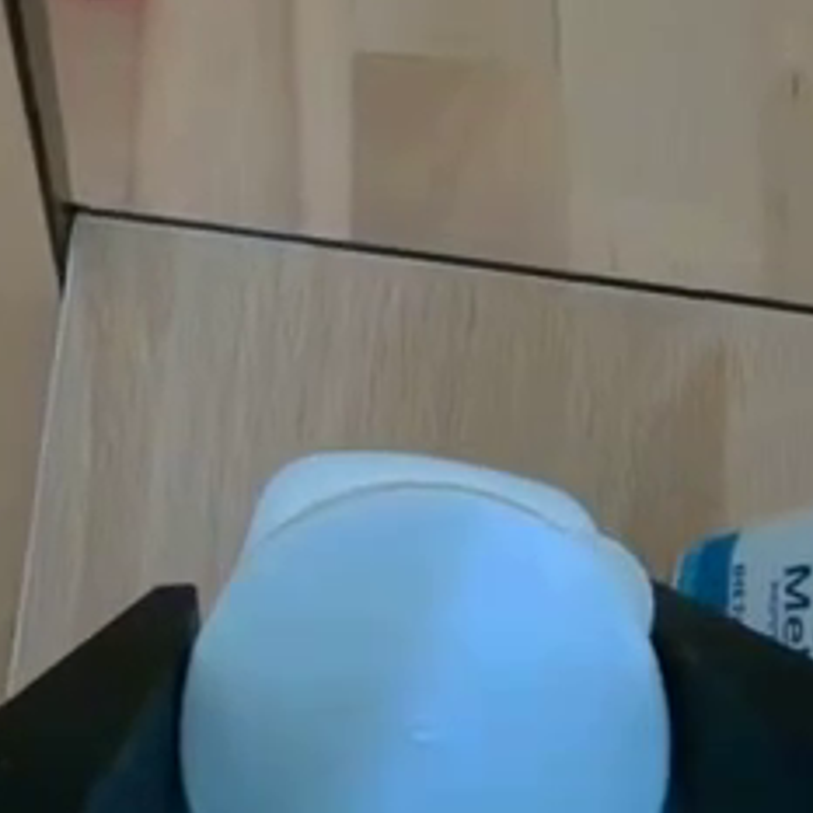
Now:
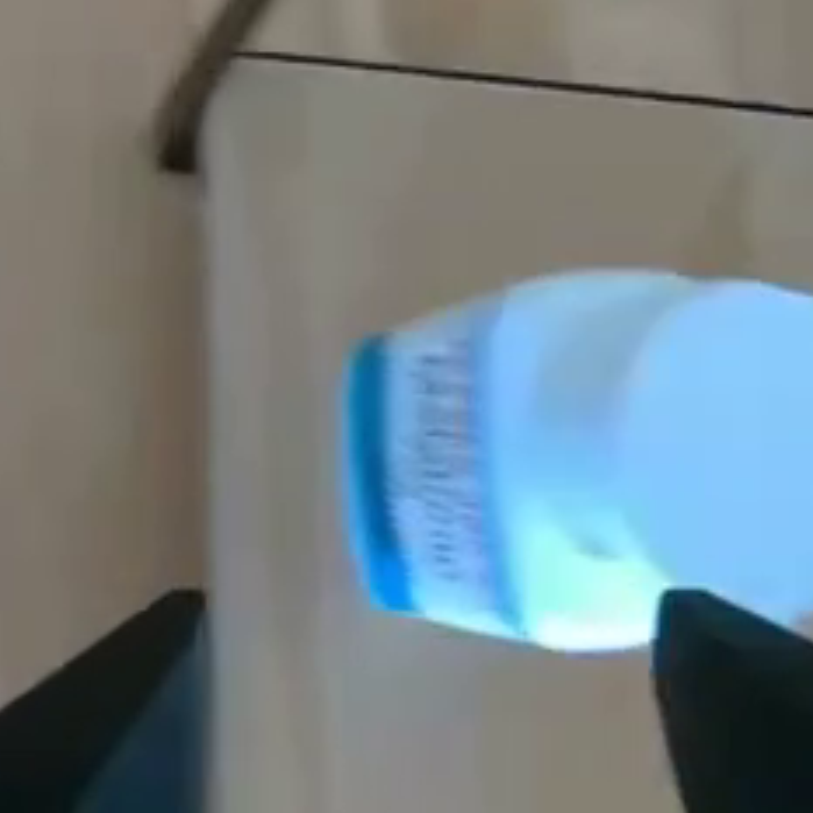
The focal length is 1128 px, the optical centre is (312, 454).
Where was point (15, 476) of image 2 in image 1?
out of view
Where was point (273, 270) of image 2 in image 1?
[104, 438]
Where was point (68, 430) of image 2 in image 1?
out of view
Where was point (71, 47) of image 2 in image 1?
[7, 214]
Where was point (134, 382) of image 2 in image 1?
[15, 561]
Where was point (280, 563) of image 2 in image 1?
hidden
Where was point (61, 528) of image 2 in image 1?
out of view
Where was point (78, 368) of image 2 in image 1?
out of view
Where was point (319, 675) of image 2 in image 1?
out of view
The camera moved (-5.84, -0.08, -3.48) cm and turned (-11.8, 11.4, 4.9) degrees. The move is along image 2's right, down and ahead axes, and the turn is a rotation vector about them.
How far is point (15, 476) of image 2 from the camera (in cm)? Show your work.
In image 1: out of view, so can't triangulate
Estimated depth ≈ 21.8 cm
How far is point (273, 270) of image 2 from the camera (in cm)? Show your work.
In image 1: (104, 438)
Lens distortion: small
Without the rotation = (104, 438) rotated by (11.8, -11.4, -4.9) degrees = (-160, 223)
Disparity in x = -160 - 273 = -433 px
Pixels from centre = -160 - 312 = -472 px
Depth = (focal length · move right - pixels from centre · move ahead) / disparity = (1128 · (-5.84) - (-472) · (-3.48)) / (-433) = (-6587.52 - 1642.56) / (-433) = -8230.08 / (-433) = 19.0 cm
